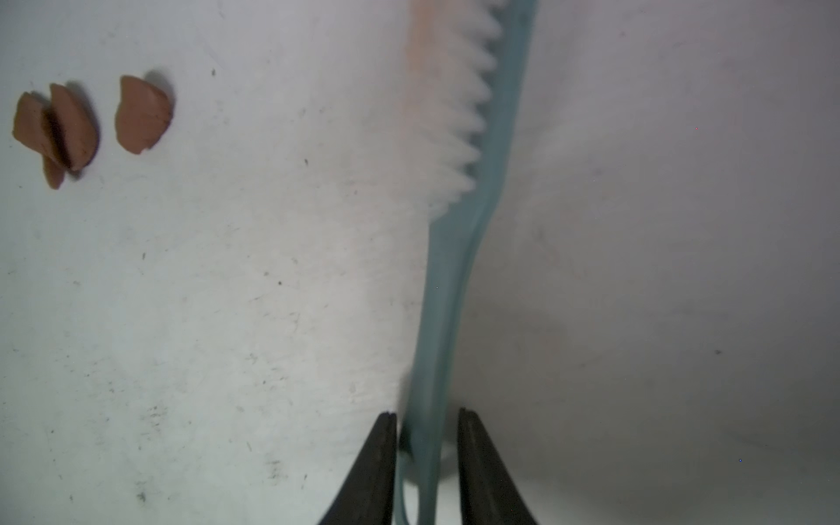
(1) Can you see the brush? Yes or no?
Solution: yes
